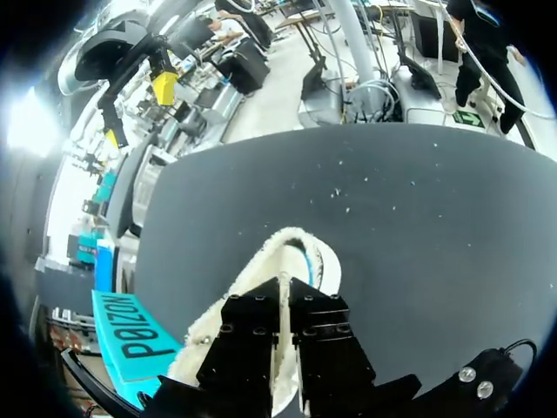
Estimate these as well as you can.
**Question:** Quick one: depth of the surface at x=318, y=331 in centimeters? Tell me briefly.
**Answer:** Approximately 6.5 centimetres.

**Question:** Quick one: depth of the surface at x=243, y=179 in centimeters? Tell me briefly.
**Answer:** Approximately 27.6 centimetres.

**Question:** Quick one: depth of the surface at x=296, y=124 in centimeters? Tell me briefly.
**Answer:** Approximately 126.6 centimetres.

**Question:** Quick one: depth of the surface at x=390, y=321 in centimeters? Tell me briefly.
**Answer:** Approximately 13.3 centimetres.

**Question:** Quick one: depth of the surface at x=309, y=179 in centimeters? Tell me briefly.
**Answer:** Approximately 21.9 centimetres.

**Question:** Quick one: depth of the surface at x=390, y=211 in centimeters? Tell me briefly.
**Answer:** Approximately 16.4 centimetres.

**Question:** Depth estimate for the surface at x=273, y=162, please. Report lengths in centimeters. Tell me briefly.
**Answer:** The camera is 25.7 centimetres from the surface at x=273, y=162.

